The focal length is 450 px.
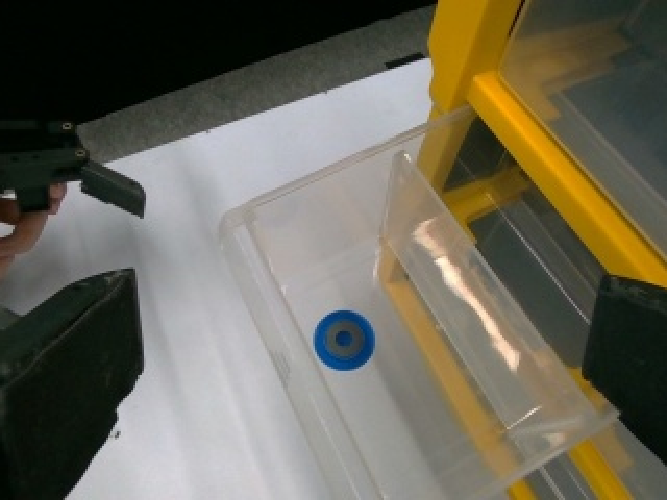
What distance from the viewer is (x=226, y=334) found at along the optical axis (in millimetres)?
345

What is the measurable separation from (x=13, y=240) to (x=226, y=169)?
0.597 ft

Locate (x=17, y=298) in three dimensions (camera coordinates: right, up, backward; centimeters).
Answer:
(-25.2, -3.9, -34.9)

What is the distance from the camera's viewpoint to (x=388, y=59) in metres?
1.428

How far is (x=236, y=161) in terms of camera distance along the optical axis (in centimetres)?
41.7

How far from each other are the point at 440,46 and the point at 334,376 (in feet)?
0.473

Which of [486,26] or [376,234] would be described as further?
[376,234]

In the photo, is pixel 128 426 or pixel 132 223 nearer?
pixel 128 426

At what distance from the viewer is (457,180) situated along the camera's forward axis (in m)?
0.236

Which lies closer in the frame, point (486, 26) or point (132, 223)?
point (486, 26)

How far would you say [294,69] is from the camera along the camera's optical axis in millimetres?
1383

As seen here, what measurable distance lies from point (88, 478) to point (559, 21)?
1.173 ft

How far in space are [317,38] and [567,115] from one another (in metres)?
1.435

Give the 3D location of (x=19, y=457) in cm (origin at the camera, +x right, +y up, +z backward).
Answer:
(-3.9, -2.6, -5.4)

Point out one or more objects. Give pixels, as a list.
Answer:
- clear divider (470, 303)
- blue ring (342, 340)

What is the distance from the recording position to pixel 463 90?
0.577 ft

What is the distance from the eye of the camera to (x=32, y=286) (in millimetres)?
355

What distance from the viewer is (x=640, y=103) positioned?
4.96 inches
